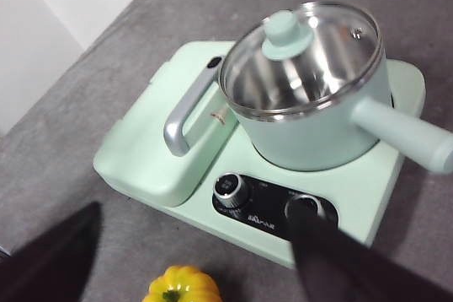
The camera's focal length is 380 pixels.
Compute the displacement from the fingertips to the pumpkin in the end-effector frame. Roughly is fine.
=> Should be 10 mm to the left, 214 mm down and 173 mm forward.
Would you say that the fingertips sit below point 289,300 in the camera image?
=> No.
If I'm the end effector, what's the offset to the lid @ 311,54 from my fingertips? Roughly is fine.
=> Move the gripper 112 mm to the right, 2 mm up and 250 mm forward.
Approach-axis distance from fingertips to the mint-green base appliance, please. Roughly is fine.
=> 320 mm in the pointing direction.
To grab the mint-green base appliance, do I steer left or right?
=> Easy: left.
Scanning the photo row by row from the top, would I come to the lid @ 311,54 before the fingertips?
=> Yes.
